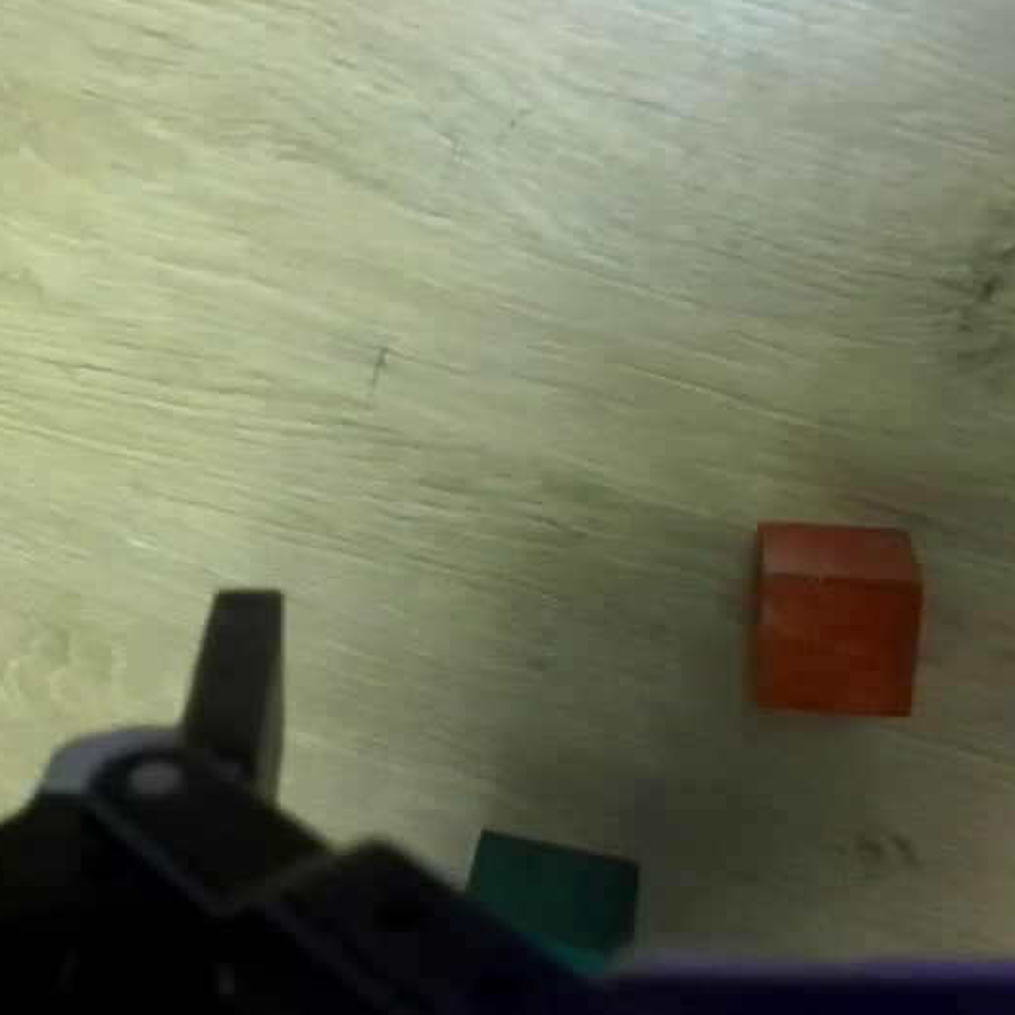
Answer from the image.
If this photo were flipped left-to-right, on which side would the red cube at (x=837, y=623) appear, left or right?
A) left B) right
A

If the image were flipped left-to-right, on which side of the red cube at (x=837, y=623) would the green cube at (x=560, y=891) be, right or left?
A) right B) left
A

